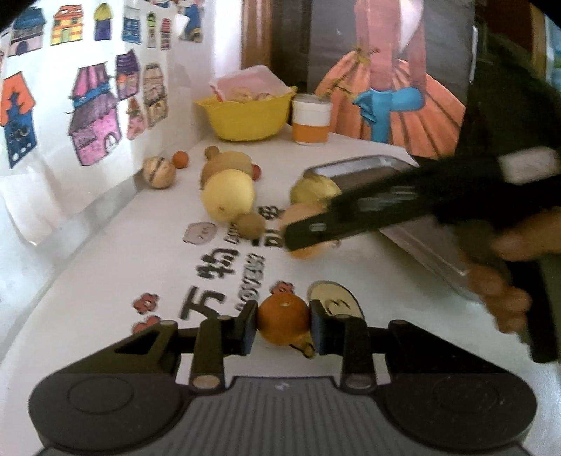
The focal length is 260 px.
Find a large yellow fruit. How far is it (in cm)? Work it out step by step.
Location: (228, 193)
Edge pixels: (205, 208), (252, 181)
Span in the image = sqrt((252 - 205)^2 + (208 - 181)^2) = 54 px
Physical span: about 5.5 cm
Depth = focal length * physical span / span in the image = 260 * 5.5 / 54 = 26.5 cm
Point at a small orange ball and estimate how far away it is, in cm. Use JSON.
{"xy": [283, 315], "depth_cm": 12.3}
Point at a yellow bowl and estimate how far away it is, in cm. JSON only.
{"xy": [252, 121], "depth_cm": 46.3}
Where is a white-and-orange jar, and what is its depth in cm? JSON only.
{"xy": [310, 109], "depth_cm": 46.9}
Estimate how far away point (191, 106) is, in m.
0.464
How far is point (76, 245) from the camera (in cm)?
21.7
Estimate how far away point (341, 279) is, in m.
0.214
